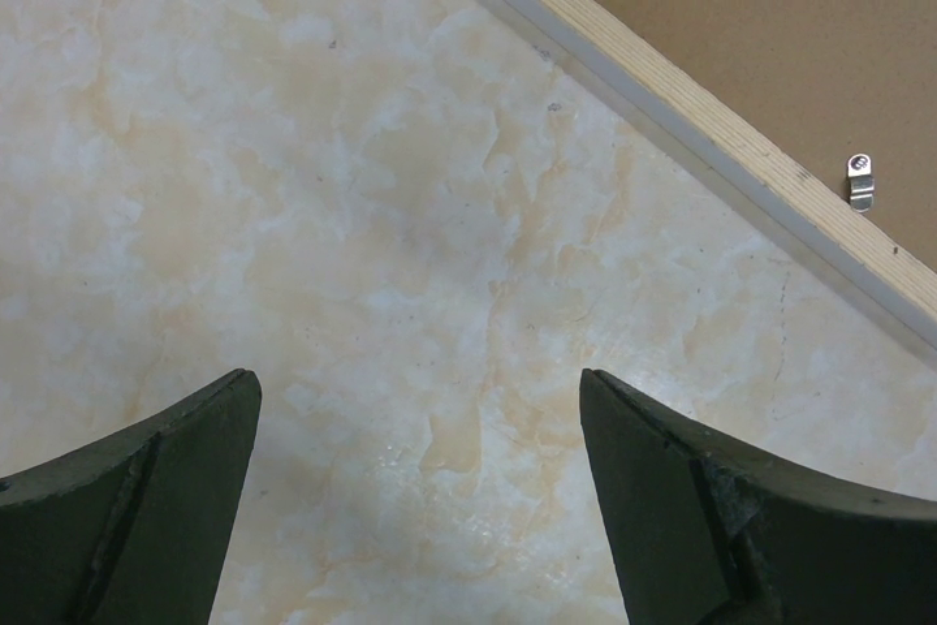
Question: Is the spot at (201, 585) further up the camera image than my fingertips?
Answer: No.

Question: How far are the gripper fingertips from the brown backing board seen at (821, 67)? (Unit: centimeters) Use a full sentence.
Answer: The gap between the jaw tips and the brown backing board seen at (821, 67) is about 22.3cm.

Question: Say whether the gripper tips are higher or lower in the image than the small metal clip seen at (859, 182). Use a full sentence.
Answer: The gripper tips are lower in the image.

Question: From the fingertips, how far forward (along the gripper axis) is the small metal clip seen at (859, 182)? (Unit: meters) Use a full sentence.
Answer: The forward offset of the small metal clip seen at (859, 182) from the gripper's fingertips along the approach axis is 0.111m.

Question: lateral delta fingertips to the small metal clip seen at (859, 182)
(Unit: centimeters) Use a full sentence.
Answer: Taken left-right from the claw, the small metal clip seen at (859, 182) is located 18.5cm right.

